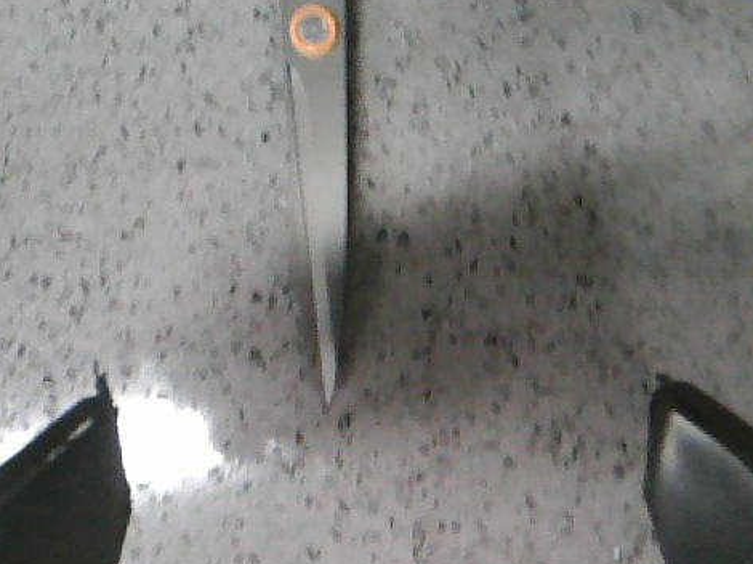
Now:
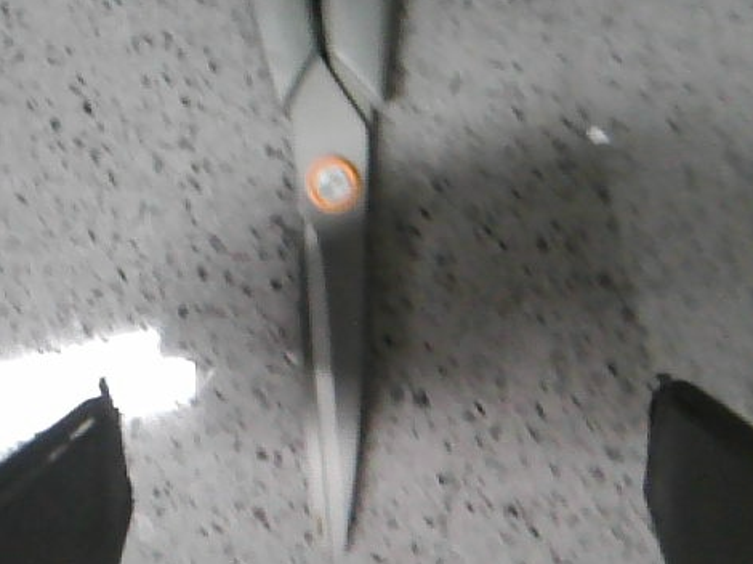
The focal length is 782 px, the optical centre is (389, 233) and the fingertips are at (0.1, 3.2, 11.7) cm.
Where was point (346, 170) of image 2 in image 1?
[325, 16]
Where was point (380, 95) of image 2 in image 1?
out of view
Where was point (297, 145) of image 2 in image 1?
out of view
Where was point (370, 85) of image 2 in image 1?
out of view
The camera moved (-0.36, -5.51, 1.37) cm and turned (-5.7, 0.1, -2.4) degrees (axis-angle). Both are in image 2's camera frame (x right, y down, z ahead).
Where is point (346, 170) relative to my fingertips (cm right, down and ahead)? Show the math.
Match in image 1: (325, 16)
Lens distortion: small
Without the rotation = (325, 16) rotated by (5.7, -0.1, 2.4) degrees = (333, -73)
Parallax in y = -73 − 170 = -243 px
Pixels from centre = -73 − 233 = -306 px
Depth = (focal length × move down − pixels from centre × move ahead) ÷ parallax = (782 × (-5.51) − (-306) × 1.37) ÷ (-243) = (-4308.82 − (-419.22)) ÷ (-243) = -3889.6 ÷ (-243) = 16.0 cm
Right of the camera = (x − centre x) × depth ÷ focal length = (346 − 389) × 16.0 ÷ 782 = -0.9 cm
Down from the camera = (y − centre y) × depth ÷ focal length = (170 − 233) × 16.0 ÷ 782 = -1.3 cm
From the fingertips = (right, down, depth) − fingertips = (-0.9, -1.3, 16.0) − (0.1, 3.2, 11.7) = (-1.0, -4.5, 4.3) cm
Between the fingers? no
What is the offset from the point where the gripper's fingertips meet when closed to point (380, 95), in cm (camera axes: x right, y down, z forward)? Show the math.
Match in image 1: out of view, so can't triangulate
Depth ≈ 16.2 cm
Right of the camera = (x − centre x) × depth ÷ focal length = (380 − 389) × 16.2 ÷ 782 = -0.2 cm
Down from the camera = (y − centre y) × depth ÷ focal length = (95 − 233) × 16.2 ÷ 782 = -2.9 cm
From the fingertips = (right, down, depth) − fingertips = (-0.2, -2.9, 16.2) − (0.1, 3.2, 11.7) = (-0.3, -6.1, 4.5) cm
Between the fingers? no
